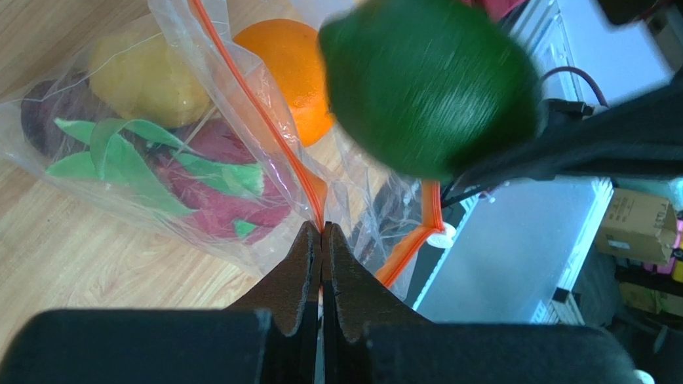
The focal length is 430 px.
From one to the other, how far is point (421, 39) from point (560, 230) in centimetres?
83.5

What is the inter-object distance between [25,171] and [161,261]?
114mm

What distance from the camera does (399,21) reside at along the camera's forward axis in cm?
12.8

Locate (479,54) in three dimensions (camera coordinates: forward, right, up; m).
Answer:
(0.127, 0.041, 0.041)

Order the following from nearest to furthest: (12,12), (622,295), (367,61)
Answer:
(367,61), (12,12), (622,295)

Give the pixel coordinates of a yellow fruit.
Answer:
[145,83]

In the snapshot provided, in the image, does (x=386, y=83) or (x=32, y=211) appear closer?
(x=386, y=83)

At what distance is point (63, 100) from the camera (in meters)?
0.253

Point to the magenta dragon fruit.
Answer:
(204, 200)

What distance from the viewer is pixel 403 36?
0.414 feet

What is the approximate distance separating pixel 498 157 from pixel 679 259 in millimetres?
3985

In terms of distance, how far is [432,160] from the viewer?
0.135 metres

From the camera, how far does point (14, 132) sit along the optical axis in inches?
9.83

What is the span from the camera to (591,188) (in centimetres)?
92.1

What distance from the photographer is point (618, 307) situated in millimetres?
3683

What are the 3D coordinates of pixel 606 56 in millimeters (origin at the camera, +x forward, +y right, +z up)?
(727, 449, 231)

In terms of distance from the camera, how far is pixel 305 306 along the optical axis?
80mm

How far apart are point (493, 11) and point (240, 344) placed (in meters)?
0.547

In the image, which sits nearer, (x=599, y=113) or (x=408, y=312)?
(x=408, y=312)
